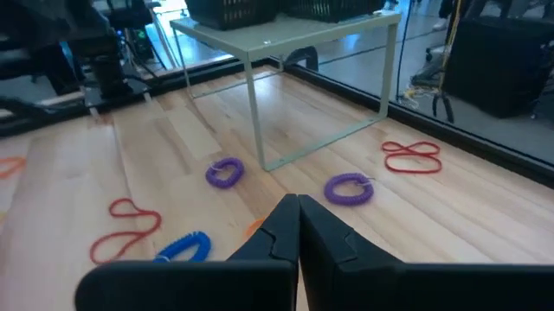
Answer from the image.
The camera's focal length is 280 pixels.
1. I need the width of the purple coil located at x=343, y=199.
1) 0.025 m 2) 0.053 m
2)
